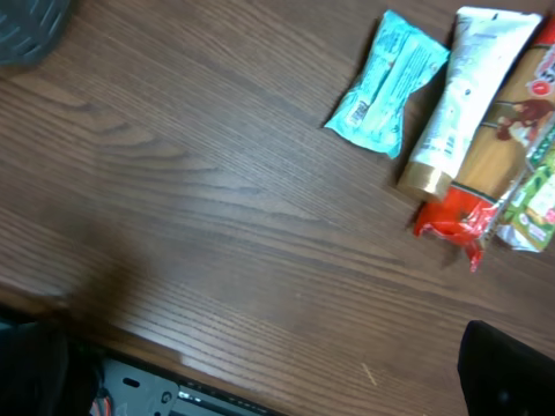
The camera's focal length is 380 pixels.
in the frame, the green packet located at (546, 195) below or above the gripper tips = above
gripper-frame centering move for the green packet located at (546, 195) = right: 31.5 cm / down: 9.4 cm
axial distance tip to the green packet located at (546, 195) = 30.2 cm
